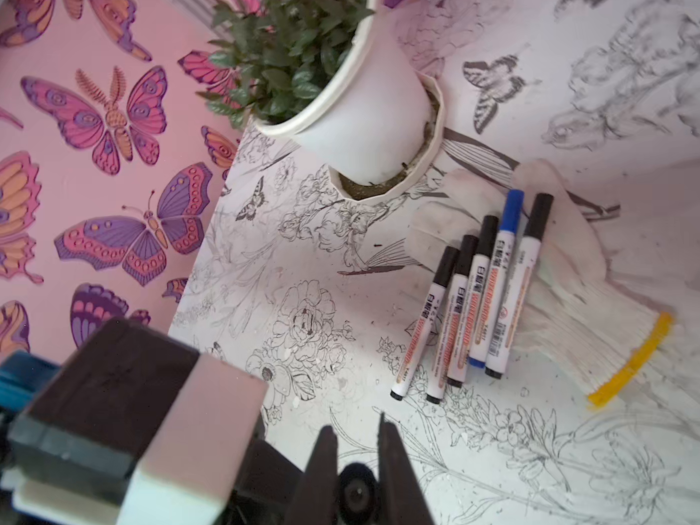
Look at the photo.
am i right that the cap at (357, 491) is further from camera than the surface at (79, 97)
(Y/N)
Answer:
N
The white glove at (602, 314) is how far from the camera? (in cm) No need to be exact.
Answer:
23 centimeters
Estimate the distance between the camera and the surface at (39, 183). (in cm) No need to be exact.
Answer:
56 centimeters
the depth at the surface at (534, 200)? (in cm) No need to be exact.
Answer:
26 centimeters
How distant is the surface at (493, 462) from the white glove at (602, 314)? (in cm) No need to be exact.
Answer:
13 centimeters
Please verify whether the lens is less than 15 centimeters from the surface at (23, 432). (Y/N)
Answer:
Y
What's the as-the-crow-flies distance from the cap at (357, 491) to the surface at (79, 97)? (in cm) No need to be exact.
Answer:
74 centimeters
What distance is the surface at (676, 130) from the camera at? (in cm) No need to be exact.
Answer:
23 centimeters
